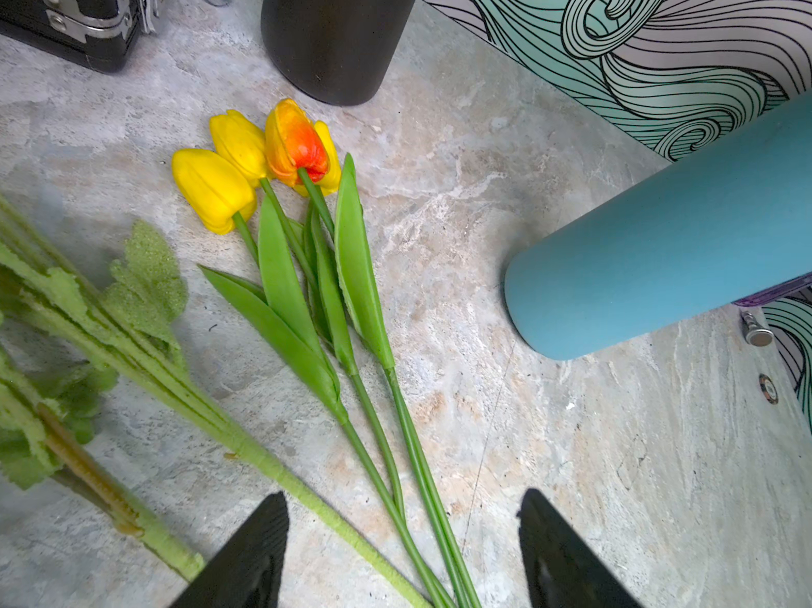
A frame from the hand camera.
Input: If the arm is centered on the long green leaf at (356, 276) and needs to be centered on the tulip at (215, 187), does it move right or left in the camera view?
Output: left
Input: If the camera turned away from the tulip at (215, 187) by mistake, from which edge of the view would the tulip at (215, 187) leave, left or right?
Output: left
